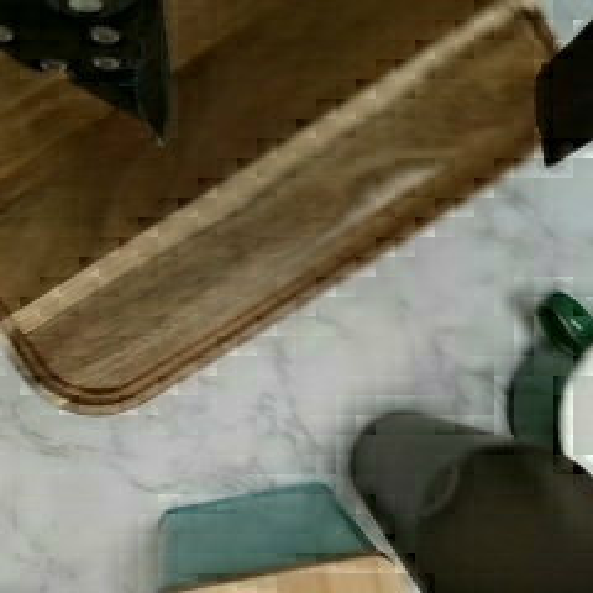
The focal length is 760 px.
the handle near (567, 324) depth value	43.1 cm
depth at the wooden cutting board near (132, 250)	47.2 cm
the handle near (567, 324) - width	3.4 cm
